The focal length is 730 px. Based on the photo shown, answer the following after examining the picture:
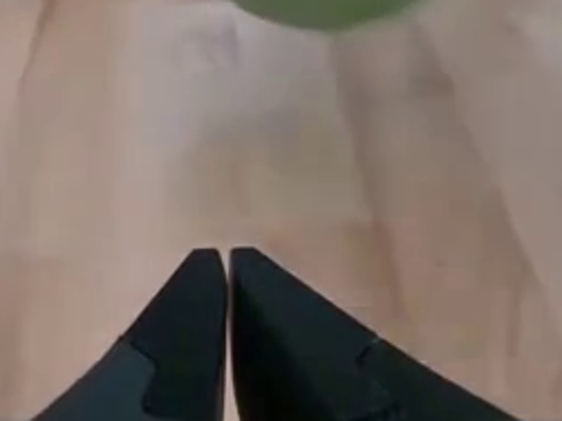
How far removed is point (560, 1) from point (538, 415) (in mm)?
248

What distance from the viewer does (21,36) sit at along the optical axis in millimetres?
315

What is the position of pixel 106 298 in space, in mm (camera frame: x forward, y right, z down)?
(226, -55, 28)

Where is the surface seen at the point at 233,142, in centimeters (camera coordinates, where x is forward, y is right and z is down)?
(28.5, -1.9, -2.7)

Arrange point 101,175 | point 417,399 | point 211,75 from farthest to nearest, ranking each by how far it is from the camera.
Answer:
point 211,75 > point 101,175 > point 417,399

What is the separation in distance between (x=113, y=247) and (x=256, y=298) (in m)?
0.163

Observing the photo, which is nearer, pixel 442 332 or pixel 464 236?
pixel 442 332

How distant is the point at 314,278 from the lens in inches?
9.64

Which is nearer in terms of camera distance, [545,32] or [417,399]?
[417,399]

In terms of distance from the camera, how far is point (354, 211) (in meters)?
0.269

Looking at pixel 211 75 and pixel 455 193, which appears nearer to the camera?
pixel 455 193

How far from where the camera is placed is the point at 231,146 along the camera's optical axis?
284 mm

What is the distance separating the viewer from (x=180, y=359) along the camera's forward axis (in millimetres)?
71

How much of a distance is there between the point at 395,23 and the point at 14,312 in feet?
0.764

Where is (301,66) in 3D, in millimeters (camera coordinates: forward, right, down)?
(327, 8, -65)

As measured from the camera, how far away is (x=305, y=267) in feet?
0.811

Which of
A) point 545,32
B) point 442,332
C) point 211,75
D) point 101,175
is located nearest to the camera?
point 442,332

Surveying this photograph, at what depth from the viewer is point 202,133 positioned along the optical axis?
0.940 ft

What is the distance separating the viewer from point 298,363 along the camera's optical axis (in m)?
0.071

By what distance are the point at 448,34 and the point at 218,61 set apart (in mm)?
115

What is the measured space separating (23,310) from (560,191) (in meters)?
0.200

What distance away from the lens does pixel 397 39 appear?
351mm

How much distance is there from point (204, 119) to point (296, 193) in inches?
2.04
